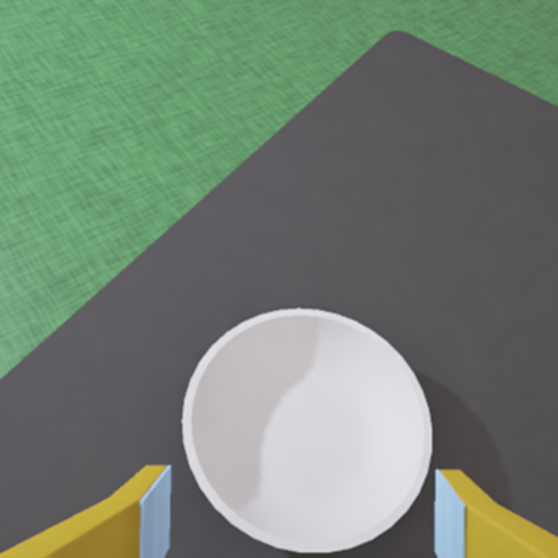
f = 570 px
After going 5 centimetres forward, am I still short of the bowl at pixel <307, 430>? yes
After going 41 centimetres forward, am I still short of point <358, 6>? no
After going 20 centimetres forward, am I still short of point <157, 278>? no
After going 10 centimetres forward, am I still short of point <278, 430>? no
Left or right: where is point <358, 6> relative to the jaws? right
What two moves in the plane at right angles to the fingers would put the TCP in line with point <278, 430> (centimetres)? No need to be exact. left 1, then up 1
